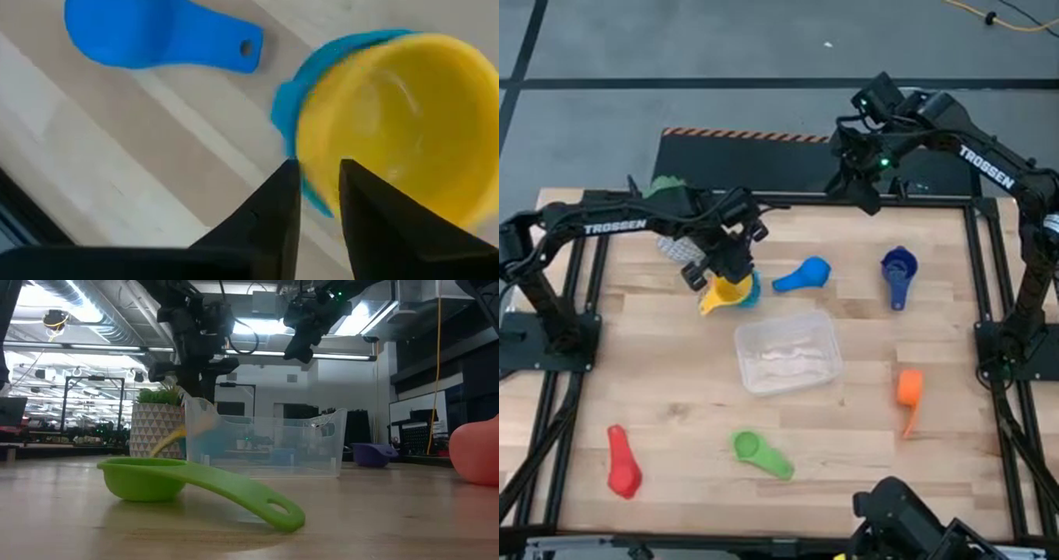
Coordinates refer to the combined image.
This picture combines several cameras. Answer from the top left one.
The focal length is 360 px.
Operator: Looking down from my wrist, is the yellow cup seen at (415, 123) off to my left? Write 1 for yes and 0 for no.
Robot: 0
